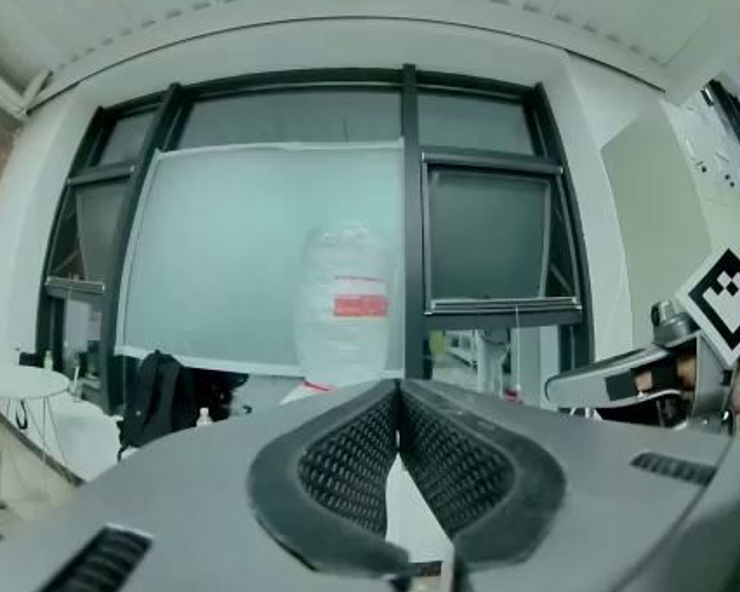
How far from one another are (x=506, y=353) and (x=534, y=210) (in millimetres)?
872

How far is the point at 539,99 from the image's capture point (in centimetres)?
131.7

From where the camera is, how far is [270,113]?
1490 millimetres

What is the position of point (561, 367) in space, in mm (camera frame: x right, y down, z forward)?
(1131, 466, 1337)

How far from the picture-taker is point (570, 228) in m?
1.226

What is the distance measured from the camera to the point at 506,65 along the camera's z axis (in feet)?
3.937

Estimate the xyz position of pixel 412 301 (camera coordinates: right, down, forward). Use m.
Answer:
(0.197, 0.027, 1.210)

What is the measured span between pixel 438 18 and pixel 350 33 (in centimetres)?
55.6

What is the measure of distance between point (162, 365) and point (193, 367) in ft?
0.596

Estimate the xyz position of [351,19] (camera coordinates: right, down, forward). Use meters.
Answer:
(-0.152, -1.604, 1.036)

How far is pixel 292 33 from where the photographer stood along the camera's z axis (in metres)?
1.111

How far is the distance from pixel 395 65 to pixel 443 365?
6.344 ft

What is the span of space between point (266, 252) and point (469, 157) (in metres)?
1.237

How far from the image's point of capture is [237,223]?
137.6 cm

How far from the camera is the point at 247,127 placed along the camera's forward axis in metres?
1.491

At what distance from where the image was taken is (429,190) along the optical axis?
132.5cm

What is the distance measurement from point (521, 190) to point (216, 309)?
189.7 centimetres

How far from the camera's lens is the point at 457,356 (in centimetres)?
137.9

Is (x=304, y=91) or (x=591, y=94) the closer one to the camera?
(x=591, y=94)
